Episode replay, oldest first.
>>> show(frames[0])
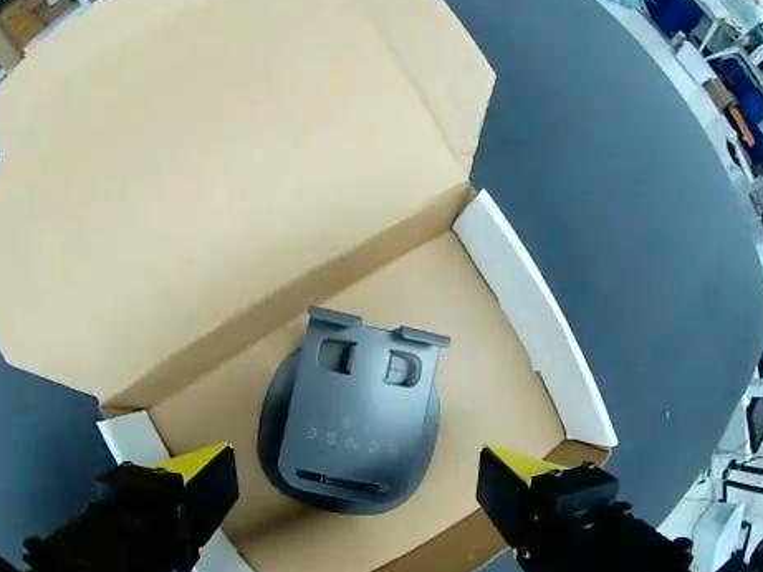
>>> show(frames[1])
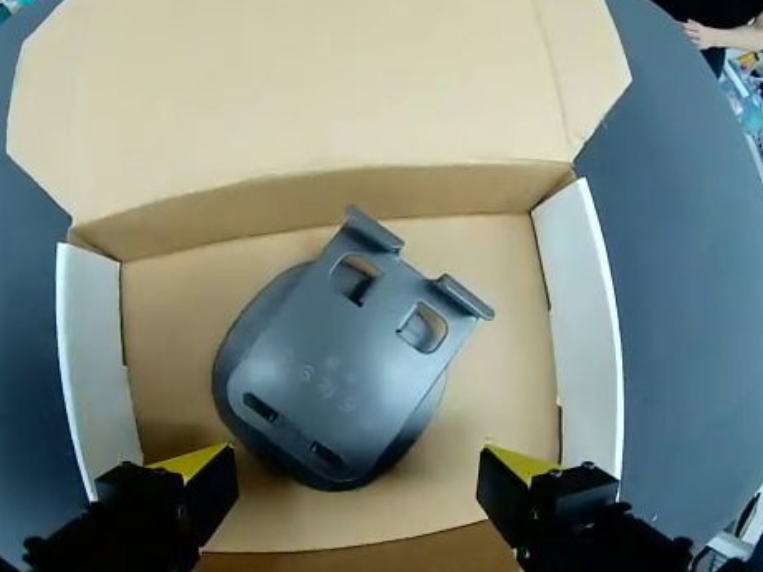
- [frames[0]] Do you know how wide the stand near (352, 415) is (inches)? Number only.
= 3.2
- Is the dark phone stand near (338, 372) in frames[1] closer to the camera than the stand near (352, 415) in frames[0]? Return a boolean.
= True
